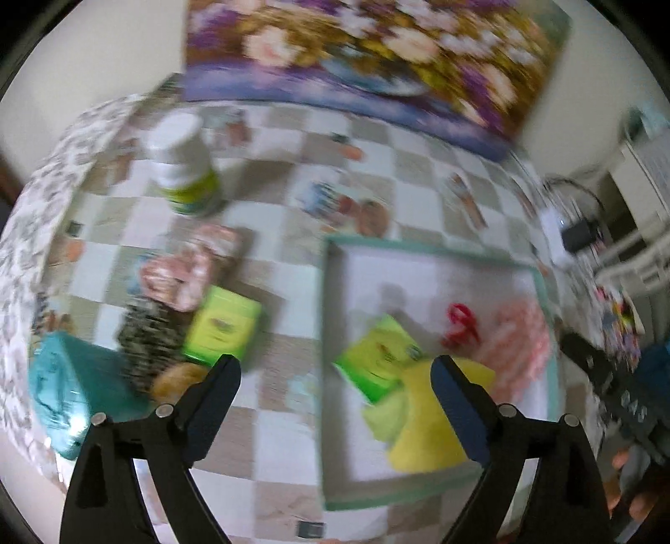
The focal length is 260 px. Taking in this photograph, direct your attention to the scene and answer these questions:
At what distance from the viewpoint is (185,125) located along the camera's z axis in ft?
0.493

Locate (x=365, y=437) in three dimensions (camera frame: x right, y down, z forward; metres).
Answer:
(0.027, 0.128, 0.192)

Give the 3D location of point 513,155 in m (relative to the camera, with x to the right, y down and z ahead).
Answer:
(0.394, -0.290, 0.407)

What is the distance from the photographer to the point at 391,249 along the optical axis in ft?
0.777

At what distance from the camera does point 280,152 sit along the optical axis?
0.926 feet

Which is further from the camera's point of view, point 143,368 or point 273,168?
point 273,168

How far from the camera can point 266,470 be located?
0.558 ft

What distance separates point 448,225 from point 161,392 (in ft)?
1.104

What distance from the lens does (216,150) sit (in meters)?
0.270

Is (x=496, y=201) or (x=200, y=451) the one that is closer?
(x=200, y=451)

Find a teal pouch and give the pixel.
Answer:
(63,393)

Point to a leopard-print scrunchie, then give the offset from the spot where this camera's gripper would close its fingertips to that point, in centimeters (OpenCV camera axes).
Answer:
[146,334], offset (-14.8, 0.3, 3.1)

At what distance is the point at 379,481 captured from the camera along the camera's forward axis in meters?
0.179

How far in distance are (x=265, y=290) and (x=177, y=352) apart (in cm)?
9.5

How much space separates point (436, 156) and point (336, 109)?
6.77 inches

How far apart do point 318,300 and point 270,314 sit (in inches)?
1.82

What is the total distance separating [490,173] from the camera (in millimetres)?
356

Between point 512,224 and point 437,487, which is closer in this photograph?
point 437,487

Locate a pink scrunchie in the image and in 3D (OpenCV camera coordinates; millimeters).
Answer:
[184, 272], at (-128, -13, 194)

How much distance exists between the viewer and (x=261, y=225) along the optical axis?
245 millimetres
